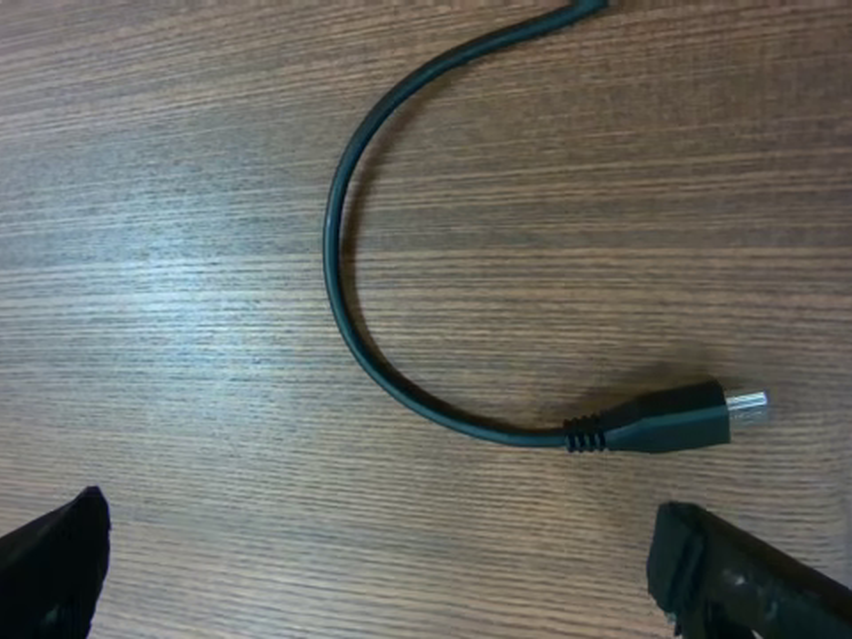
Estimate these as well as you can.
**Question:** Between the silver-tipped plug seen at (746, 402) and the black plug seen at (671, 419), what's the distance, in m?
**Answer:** 0.026

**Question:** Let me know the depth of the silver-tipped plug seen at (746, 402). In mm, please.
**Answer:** 160

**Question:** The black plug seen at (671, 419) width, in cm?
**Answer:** 1.7

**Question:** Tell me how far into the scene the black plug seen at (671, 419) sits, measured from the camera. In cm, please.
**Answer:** 15.2

